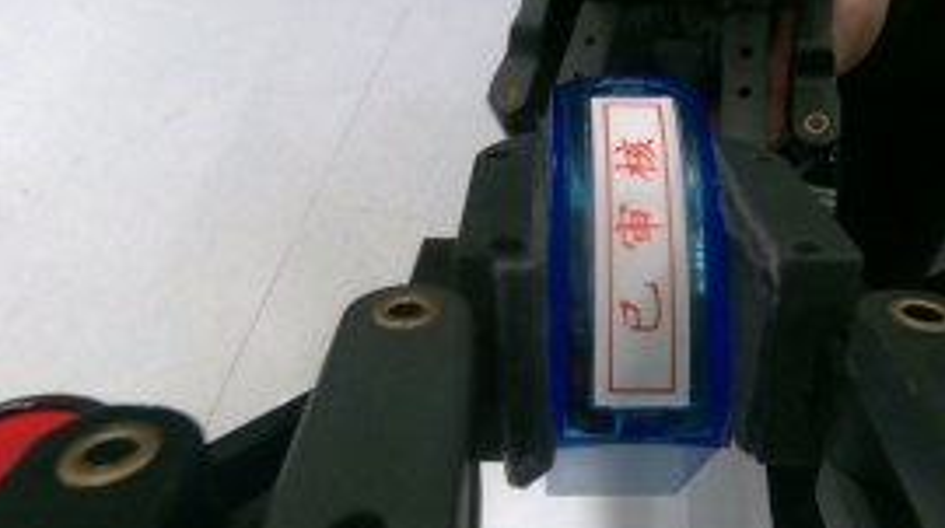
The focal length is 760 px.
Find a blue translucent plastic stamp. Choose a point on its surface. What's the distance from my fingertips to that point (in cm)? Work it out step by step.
Where the fingertips would meet: at (604, 240), depth ≈ 10.8 cm
Blue translucent plastic stamp: at (638, 323), depth ≈ 8.1 cm
Ahead = object depth - fingertip depth = 8.1 - 10.8 = -2.7 cm
Right of the fingertips ≈ 0.3 cm
Down from the fingertips ≈ 1.0 cm
Straight-line distance = √(ahead² + right² + down²) = √((-2.7)² + 0.3² + 1.0²) = 2.9 cm
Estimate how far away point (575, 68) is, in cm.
17.9
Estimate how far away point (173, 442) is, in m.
0.061
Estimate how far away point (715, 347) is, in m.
0.086
